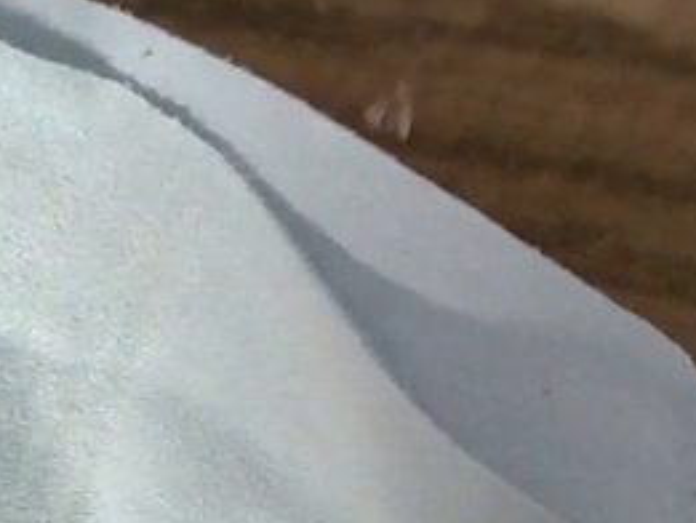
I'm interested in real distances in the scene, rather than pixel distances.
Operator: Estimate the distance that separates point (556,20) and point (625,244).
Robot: 0.9 inches.
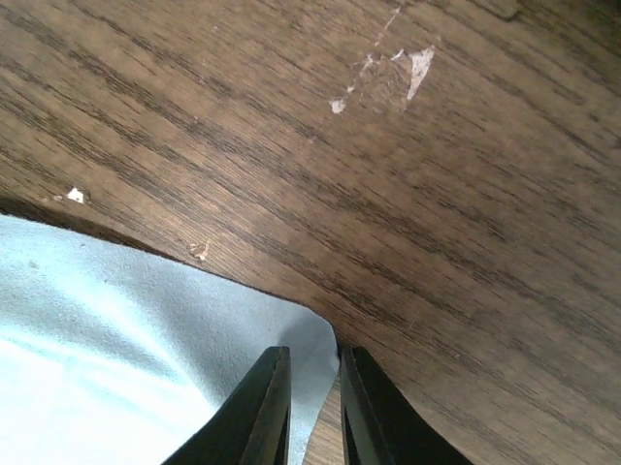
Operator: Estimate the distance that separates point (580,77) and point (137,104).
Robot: 3.7 inches.
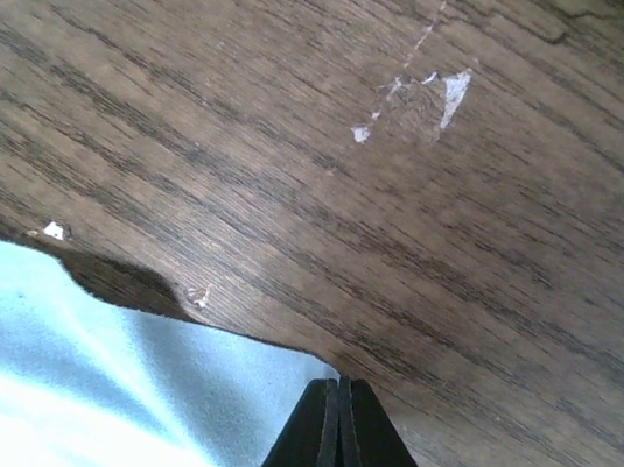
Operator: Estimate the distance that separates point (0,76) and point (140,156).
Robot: 1.2 inches.
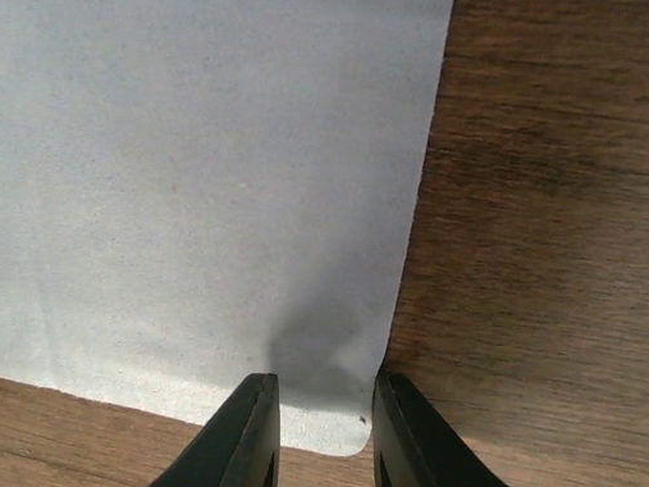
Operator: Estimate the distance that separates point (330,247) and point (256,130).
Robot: 0.9 inches.
